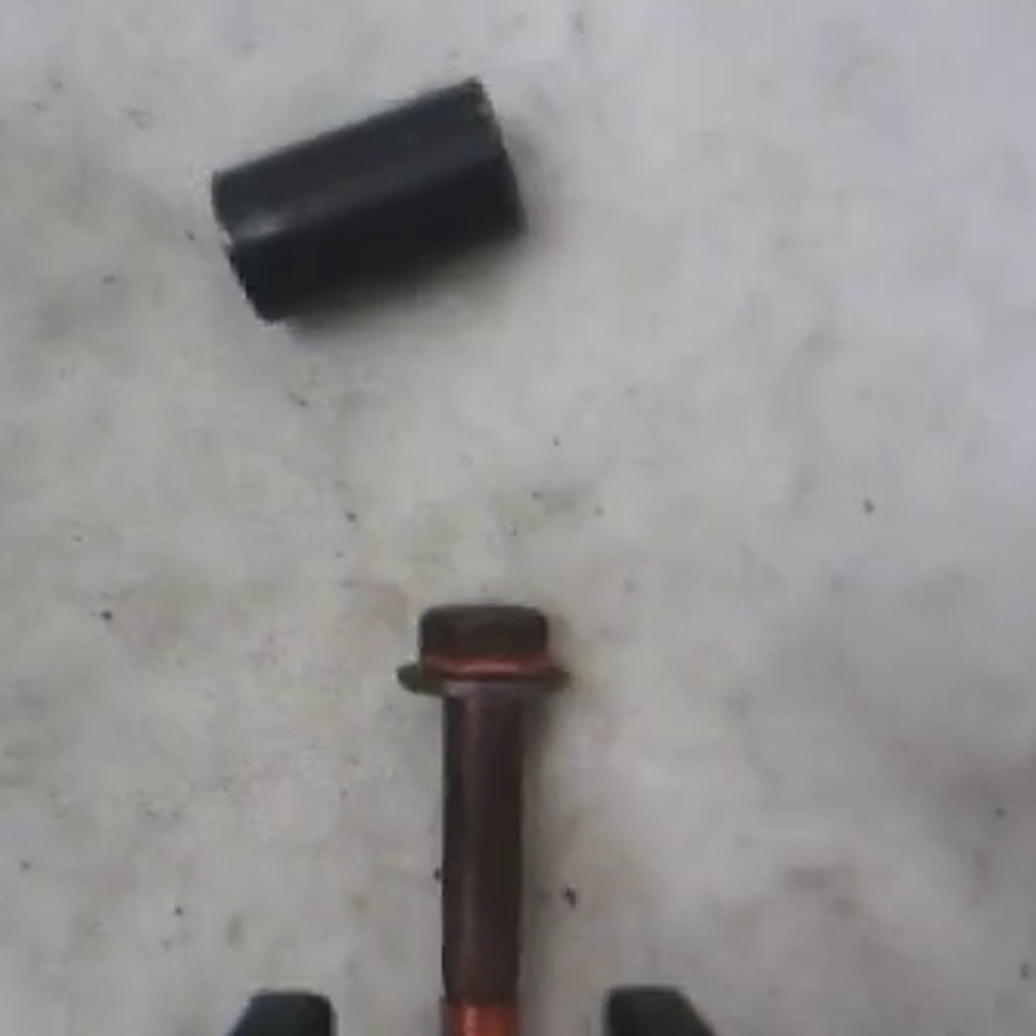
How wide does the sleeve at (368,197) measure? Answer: It's about 1.8 cm across.
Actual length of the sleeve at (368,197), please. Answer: Estimated 3.4 cm.
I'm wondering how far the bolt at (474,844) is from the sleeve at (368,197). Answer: It comes to 7.5 cm.
